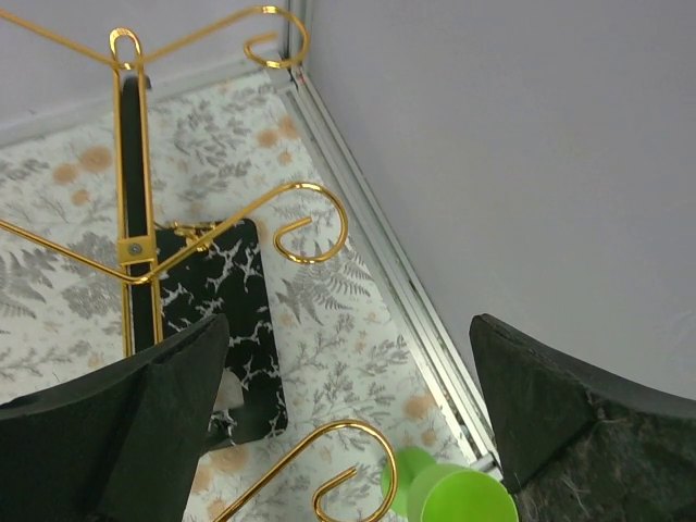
The post at (x=132, y=218) has a depth from the camera of 0.247 metres.
Comparing pixel (x=122, y=85) and pixel (x=259, y=500), the smaller distance from the camera belongs to pixel (x=122, y=85).
From the lens, pixel (x=297, y=74) is about 0.654 metres away.
Out of pixel (x=381, y=111) and pixel (x=578, y=390), the one further from the camera is pixel (x=381, y=111).
From pixel (x=122, y=85) to the post at (x=132, y=218) it is 0.093 metres.
The z-distance from the camera to pixel (x=550, y=268) is 0.359 metres.
Pixel (x=401, y=309) sits 0.557 metres from the camera.
